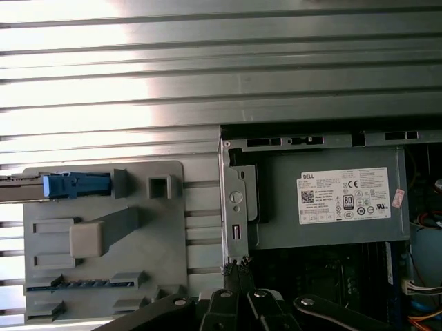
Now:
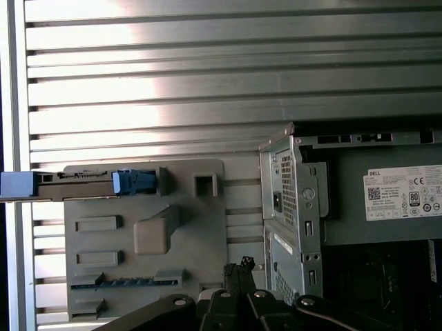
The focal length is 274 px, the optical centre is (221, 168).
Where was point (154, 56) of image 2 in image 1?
[114, 58]
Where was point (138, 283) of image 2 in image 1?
[95, 284]
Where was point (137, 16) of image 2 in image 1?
[97, 18]
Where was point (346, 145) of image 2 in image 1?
[276, 148]
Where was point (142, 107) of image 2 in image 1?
[103, 109]
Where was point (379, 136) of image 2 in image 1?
[310, 139]
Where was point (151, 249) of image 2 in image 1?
[86, 252]
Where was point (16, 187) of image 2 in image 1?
out of view
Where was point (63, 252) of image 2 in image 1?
[23, 254]
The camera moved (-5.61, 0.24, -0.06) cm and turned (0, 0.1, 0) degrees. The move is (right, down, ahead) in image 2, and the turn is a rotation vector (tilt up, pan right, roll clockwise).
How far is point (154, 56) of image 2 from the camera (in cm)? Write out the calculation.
In image 1: (114, 58)
Lens distortion: small
With the camera's turn undone = (114, 58) rotated by (0, -0.1, 0) degrees = (113, 58)
Parallax in x = 113 - 154 = -41 px
Pixels from centre = 113 - 221 = -108 px
Depth = (focal length · move right - pixels from centre · move ahead) / parallax = (274 · (-5.61) - (-108) · (-0.06)) / (-41) = (-1537.14 - 6.48) / (-41) = -1543.62 / (-41) = 37.6 cm
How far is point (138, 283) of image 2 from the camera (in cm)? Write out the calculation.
In image 1: (95, 284)
Lens distortion: small
With the camera's turn undone = (95, 284) rotated by (0, -0.1, 0) degrees = (94, 284)
Parallax in x = 94 - 138 = -44 px
Pixels from centre = 94 - 221 = -127 px
Depth = (focal length · move right - pixels from centre · move ahead) / parallax = (274 · (-5.61) - (-127) · (-0.06)) / (-44) = (-1537.14 - 7.62) / (-44) = -1544.76 / (-44) = 35.1 cm
